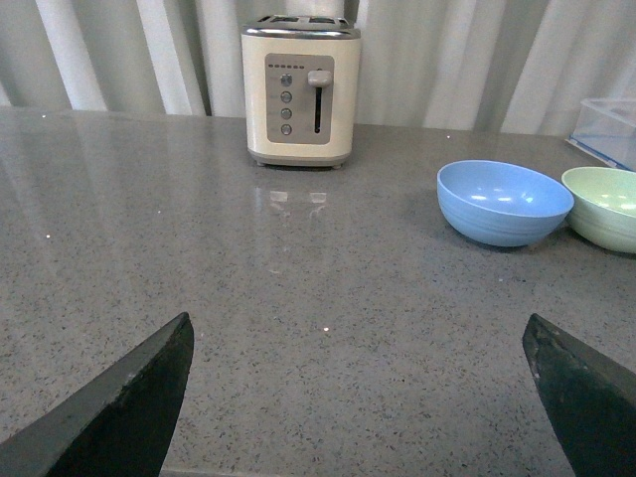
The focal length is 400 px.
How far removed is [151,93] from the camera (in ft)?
2.62

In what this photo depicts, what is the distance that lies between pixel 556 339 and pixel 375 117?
2.493ft

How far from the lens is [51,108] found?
824 mm

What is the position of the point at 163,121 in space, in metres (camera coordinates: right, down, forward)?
(-0.302, -0.240, 0.773)

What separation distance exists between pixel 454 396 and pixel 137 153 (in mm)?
571

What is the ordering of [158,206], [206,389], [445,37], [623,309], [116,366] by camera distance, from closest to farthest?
[116,366], [206,389], [623,309], [158,206], [445,37]

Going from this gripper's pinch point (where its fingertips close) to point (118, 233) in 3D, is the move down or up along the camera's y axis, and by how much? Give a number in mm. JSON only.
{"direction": "up", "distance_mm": 33}

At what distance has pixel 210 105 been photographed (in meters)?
0.83

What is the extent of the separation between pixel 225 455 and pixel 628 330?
0.32m

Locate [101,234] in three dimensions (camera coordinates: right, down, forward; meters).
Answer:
(-0.226, -0.011, 0.413)

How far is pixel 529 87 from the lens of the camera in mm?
720

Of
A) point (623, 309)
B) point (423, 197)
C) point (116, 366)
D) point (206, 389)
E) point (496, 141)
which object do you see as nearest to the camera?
point (116, 366)

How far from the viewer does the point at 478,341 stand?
0.990 ft

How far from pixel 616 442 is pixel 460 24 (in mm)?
744

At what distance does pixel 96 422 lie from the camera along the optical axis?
0.06 metres

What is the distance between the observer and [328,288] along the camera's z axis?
349 mm

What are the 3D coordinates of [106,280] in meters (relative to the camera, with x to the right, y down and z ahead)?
(-0.185, 0.032, 0.347)

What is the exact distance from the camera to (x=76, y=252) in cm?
38.1

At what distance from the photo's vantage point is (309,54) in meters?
0.47

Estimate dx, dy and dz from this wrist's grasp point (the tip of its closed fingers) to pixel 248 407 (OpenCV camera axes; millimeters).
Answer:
(-51, 80, 142)

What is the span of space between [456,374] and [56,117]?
855 mm

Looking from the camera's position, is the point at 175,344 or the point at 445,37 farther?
the point at 445,37

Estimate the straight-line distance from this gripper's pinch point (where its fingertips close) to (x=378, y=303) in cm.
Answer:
23.8

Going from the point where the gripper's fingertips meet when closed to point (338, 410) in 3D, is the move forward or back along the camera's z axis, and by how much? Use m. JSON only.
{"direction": "forward", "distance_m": 0.143}

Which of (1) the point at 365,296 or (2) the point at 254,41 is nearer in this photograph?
(1) the point at 365,296

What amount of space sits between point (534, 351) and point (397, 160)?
569 mm

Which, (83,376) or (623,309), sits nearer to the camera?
(83,376)
